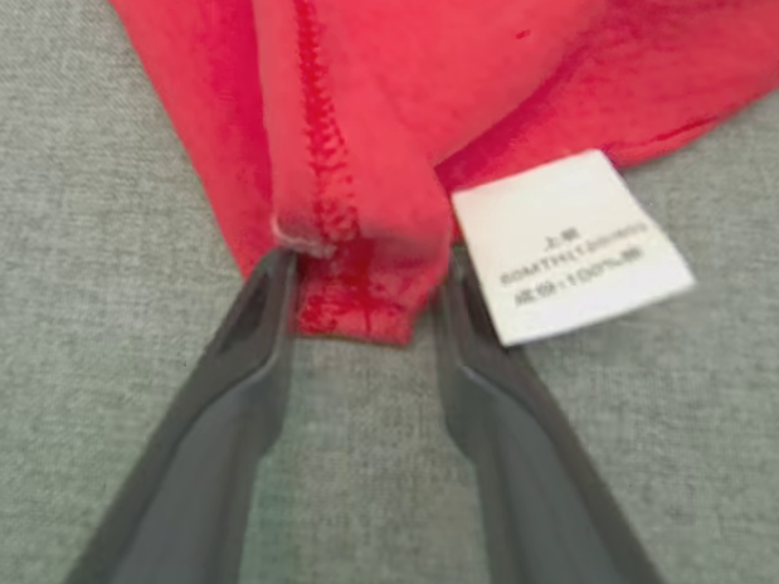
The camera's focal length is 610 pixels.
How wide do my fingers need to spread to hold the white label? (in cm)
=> 2.8 cm
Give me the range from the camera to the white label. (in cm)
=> 9.4 cm
